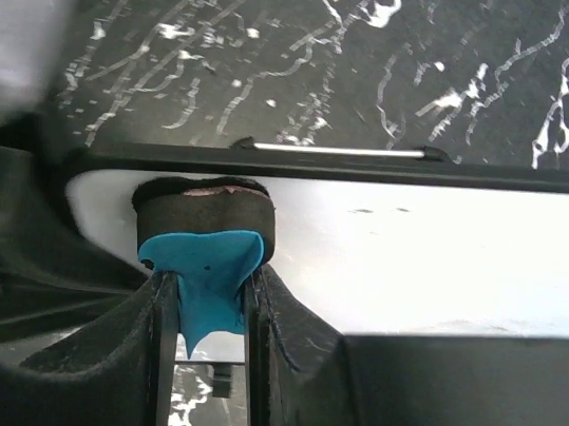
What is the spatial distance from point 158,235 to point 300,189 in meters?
0.04

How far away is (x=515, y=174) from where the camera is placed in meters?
0.14

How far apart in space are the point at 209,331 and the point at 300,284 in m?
0.05

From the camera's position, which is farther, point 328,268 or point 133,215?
point 328,268

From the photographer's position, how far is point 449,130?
1.115 feet

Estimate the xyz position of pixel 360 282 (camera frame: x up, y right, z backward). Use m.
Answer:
(-0.027, 0.030, -0.185)

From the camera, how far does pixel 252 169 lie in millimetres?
120

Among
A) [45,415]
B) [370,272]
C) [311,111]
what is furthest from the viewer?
[311,111]

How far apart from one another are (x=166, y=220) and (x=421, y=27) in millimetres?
284

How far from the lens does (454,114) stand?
340mm

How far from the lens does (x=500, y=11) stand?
34.5 centimetres

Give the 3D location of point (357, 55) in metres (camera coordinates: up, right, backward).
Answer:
(0.109, 0.050, -0.324)

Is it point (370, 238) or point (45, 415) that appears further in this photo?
point (370, 238)

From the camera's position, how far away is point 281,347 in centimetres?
7.8

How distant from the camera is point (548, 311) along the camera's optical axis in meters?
0.22

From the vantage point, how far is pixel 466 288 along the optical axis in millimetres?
195

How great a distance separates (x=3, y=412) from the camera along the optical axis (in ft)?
0.12

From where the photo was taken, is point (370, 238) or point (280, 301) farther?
point (370, 238)

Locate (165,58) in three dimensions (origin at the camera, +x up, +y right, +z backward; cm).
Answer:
(10.2, -7.9, -29.7)

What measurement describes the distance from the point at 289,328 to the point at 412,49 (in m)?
0.29

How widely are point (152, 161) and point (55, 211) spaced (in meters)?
0.04

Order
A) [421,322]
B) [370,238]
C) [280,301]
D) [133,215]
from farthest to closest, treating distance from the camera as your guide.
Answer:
[421,322]
[370,238]
[133,215]
[280,301]

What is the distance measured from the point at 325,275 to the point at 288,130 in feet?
0.53
